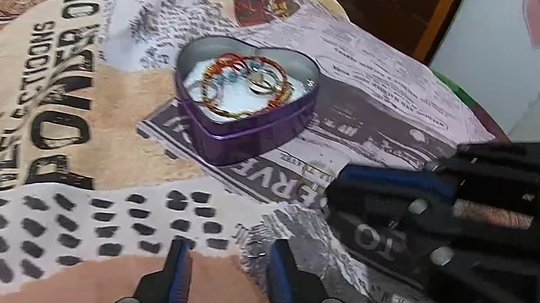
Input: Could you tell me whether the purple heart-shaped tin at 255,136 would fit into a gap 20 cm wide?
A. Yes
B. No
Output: A
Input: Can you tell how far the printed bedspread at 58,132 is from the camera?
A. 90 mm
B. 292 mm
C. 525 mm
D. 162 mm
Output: D
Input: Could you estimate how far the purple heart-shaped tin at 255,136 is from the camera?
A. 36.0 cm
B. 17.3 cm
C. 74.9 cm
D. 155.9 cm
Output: B
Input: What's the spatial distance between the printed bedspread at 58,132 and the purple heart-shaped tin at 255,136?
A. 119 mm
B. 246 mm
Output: A
